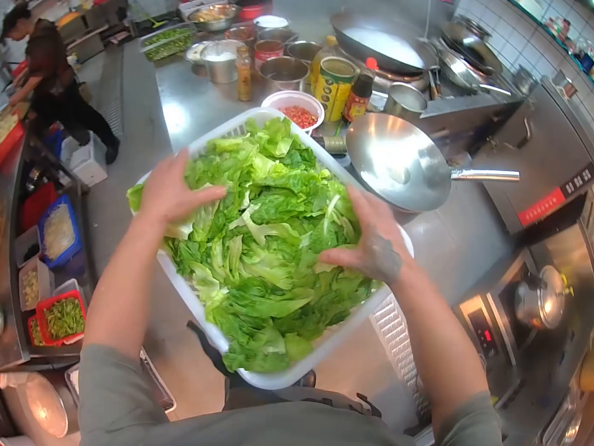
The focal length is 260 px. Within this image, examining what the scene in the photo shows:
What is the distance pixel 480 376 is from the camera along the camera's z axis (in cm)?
23.2

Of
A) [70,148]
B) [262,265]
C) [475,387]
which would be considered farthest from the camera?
[70,148]

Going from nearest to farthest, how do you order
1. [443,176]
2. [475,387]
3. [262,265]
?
1. [475,387]
2. [262,265]
3. [443,176]

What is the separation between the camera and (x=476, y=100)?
3.203 feet

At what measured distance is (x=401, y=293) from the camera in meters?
0.319

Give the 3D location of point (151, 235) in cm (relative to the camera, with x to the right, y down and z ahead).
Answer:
(-19.8, 1.5, 31.4)

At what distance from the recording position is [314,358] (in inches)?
14.87

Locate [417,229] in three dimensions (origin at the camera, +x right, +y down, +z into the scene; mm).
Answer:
(902, 39, 1796)

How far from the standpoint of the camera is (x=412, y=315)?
0.305m

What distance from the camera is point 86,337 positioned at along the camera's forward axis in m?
0.215

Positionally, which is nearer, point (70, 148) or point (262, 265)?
point (262, 265)

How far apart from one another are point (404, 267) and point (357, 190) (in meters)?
0.133

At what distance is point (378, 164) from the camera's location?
1.906 ft

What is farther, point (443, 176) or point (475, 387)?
point (443, 176)

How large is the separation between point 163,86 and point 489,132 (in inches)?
73.05

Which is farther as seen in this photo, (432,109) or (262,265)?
(432,109)

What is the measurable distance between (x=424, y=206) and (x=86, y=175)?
80.73 inches

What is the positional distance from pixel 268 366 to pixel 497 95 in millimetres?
1596

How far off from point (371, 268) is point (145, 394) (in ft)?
1.076

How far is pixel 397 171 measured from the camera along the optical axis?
0.585 metres

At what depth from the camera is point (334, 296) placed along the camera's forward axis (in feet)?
1.373

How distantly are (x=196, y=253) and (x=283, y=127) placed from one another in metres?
0.324

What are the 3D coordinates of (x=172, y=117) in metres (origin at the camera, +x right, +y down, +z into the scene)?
(-0.401, -0.348, 0.725)
